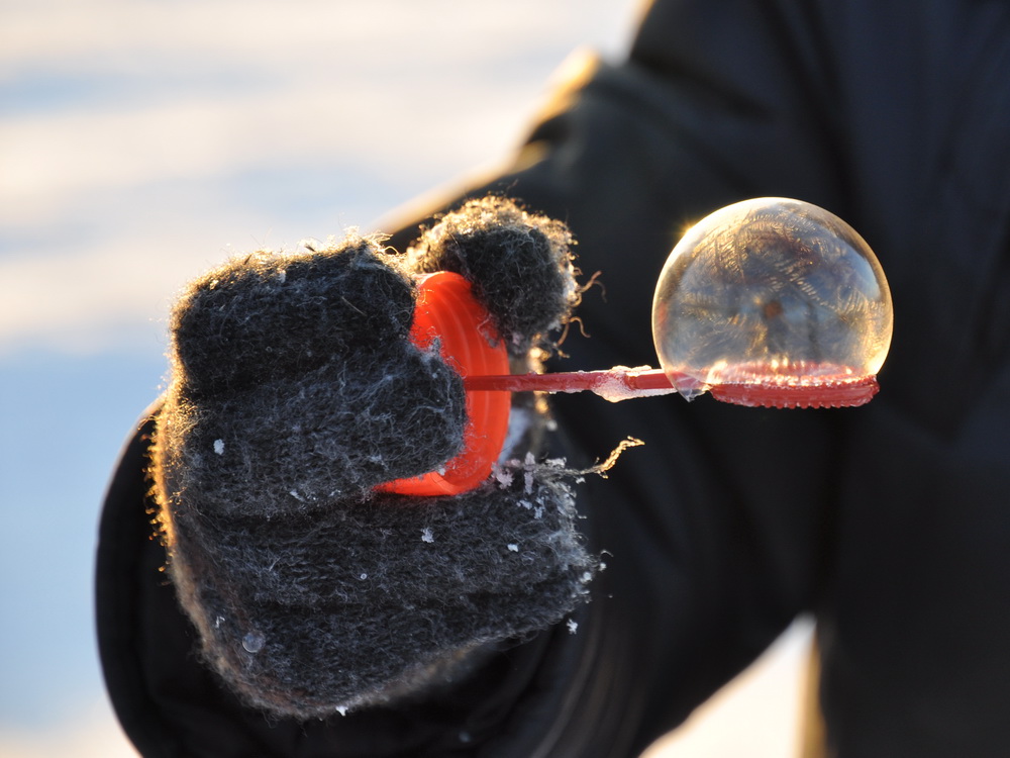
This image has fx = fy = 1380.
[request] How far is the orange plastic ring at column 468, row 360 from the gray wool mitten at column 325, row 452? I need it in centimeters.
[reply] Approximately 3.2 centimetres
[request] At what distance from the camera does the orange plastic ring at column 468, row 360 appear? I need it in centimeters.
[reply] Approximately 25.3 centimetres
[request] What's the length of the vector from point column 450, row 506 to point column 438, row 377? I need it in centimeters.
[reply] Approximately 3.2 centimetres
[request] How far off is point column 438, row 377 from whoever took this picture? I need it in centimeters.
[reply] Approximately 24.2 centimetres
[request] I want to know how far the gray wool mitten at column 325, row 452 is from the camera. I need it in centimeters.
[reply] Approximately 24.2 centimetres
